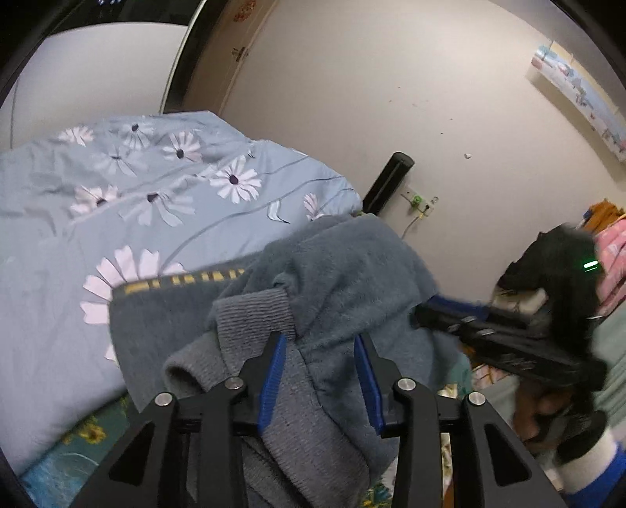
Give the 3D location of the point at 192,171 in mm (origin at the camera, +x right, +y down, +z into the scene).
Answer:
(-339, -275, 547)

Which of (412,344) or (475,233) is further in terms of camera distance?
(475,233)

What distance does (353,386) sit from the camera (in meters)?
0.13

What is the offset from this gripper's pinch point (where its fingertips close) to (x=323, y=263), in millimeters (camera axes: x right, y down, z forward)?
(4, -40, 16)

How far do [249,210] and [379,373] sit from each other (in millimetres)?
504

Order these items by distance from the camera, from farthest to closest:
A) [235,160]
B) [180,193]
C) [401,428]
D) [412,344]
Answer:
1. [235,160]
2. [180,193]
3. [412,344]
4. [401,428]

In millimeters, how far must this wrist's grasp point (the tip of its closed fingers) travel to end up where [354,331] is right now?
24

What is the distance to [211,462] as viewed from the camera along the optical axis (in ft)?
0.14

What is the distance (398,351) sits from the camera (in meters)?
0.16

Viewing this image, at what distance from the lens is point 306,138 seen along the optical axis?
1844 mm

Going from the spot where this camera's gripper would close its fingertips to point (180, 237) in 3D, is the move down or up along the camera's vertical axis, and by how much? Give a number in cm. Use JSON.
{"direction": "up", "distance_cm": 10.0}

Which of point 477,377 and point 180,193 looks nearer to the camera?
point 180,193

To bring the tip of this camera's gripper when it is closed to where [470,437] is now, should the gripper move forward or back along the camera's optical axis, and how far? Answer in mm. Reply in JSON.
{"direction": "back", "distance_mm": 81}

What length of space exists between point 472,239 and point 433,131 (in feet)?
2.66

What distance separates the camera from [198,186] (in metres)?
0.51

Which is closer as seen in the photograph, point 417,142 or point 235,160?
point 235,160

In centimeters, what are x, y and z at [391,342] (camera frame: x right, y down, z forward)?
(5.1, 4.8, 15.6)

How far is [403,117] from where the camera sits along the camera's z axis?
137.6cm

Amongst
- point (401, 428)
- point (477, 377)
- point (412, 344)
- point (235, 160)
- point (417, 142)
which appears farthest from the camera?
point (417, 142)

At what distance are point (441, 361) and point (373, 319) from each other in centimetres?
8.5

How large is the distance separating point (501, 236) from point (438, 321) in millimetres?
1681

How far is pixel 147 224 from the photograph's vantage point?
0.37 metres

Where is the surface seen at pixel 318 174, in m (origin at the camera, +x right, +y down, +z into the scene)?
(0.003, -0.302, 0.695)

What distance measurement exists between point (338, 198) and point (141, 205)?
1.765 ft

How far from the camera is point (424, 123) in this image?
1318mm

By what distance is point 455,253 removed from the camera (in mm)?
1553

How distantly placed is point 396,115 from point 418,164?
0.40 m
